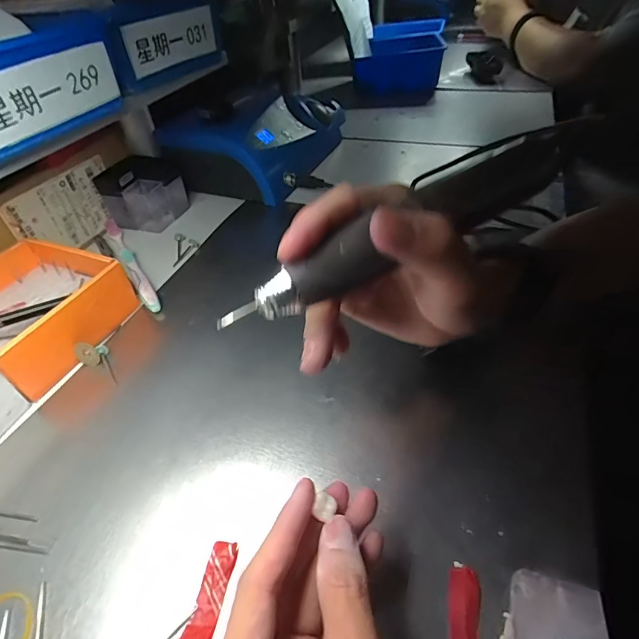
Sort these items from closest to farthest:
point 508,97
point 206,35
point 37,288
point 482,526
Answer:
1. point 482,526
2. point 37,288
3. point 206,35
4. point 508,97

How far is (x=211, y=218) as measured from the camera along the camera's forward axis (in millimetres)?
482

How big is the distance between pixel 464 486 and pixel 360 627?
12.1cm

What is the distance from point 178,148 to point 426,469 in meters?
0.443

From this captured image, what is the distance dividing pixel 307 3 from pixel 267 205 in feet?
2.260

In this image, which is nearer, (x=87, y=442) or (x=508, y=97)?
(x=87, y=442)

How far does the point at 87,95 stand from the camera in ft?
1.041

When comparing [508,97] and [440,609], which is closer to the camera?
[440,609]

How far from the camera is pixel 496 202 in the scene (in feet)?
0.616

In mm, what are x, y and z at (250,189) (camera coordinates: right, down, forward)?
(-83, -157, 488)

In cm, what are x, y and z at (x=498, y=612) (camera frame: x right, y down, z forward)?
(8.6, 14.0, 19.3)

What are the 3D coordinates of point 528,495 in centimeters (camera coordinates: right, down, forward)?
(12.0, 10.1, 23.1)

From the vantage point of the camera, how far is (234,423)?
348 mm

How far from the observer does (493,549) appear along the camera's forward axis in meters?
0.211

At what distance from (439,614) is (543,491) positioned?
92 millimetres

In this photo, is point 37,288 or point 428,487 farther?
point 37,288

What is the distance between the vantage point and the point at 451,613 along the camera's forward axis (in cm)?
19.2

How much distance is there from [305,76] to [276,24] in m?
0.230

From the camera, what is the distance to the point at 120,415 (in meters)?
0.328

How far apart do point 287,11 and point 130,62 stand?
379 mm

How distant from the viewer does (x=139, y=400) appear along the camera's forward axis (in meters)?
0.338

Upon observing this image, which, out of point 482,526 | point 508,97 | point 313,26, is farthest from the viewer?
point 313,26

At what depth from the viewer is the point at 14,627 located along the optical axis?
20.0 centimetres
